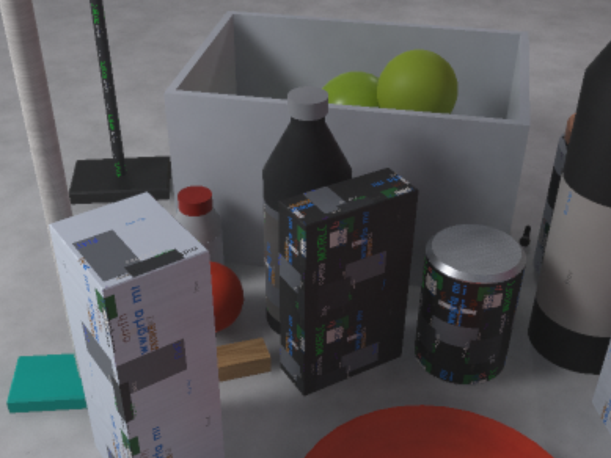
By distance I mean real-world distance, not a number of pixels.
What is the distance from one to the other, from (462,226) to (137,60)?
69.5 centimetres

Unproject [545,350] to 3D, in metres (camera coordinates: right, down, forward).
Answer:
(0.196, 0.100, 0.695)

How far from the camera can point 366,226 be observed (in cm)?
60.0

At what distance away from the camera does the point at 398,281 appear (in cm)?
64.8

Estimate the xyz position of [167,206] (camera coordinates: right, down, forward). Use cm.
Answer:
(-14.5, -2.4, 89.0)

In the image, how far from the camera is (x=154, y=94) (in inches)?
43.89

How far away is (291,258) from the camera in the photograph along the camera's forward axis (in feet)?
1.981

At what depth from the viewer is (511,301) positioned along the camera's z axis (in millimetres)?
632

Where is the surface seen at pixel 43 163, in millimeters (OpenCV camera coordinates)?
(-168, -42, 542)

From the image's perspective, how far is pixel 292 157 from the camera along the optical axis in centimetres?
63.2

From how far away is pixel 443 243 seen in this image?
643 millimetres

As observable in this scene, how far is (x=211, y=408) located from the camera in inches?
21.54

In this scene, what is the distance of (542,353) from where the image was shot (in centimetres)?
70.0
